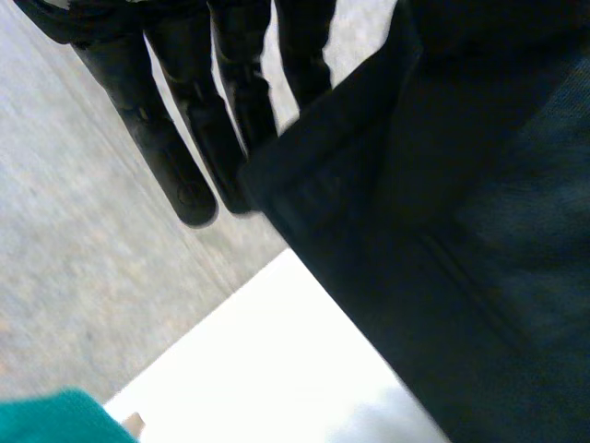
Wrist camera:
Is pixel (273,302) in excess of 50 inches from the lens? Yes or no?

no

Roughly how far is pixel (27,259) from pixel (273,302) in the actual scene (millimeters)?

about 358 millimeters

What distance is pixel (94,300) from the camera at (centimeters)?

about 55.2 centimeters

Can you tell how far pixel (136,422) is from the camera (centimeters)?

about 40.3 centimeters

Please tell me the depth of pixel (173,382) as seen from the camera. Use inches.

about 18.7 inches

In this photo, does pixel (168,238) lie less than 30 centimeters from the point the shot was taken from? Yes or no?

no

